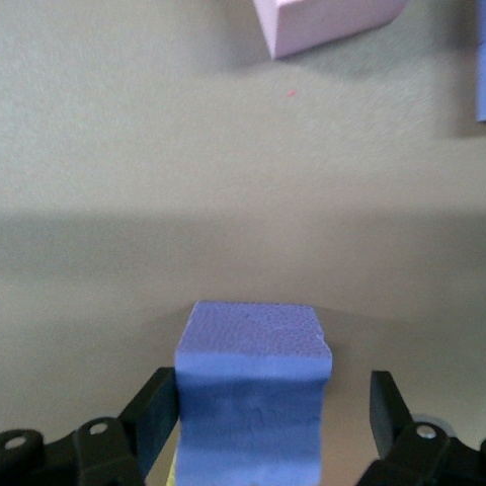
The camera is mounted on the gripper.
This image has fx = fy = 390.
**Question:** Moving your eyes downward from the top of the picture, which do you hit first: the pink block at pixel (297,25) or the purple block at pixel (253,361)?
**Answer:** The pink block.

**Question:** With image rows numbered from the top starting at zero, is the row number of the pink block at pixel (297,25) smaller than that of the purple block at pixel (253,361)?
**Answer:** Yes.

